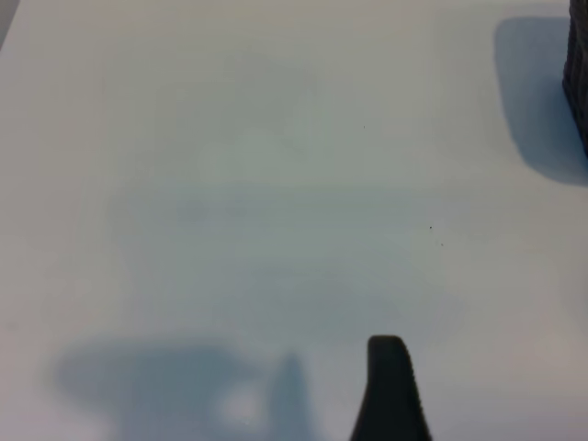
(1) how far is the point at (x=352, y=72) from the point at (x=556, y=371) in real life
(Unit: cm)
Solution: 23.9
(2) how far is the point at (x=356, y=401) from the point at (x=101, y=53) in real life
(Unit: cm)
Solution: 31.5
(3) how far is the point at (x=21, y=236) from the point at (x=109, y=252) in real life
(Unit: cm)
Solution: 5.7
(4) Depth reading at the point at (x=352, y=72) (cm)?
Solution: 36.2
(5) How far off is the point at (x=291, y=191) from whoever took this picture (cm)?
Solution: 30.8
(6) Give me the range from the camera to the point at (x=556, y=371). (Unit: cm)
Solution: 25.2
